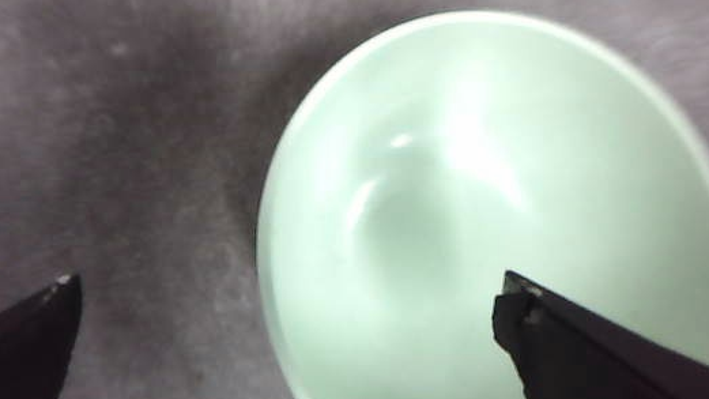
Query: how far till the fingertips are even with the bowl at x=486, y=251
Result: 7.8 cm
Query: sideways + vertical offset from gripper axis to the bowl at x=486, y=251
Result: right 6.8 cm and down 3.1 cm
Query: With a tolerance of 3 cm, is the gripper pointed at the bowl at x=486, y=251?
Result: no
